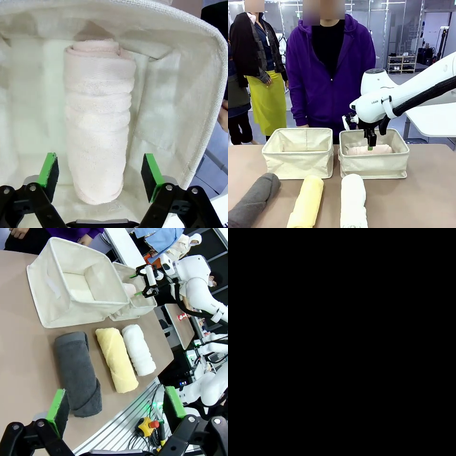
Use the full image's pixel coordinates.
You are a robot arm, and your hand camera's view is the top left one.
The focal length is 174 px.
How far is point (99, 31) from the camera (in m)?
0.16
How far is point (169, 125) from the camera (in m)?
0.20
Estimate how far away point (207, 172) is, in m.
1.34
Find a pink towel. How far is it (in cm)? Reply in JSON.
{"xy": [99, 119], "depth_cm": 17.5}
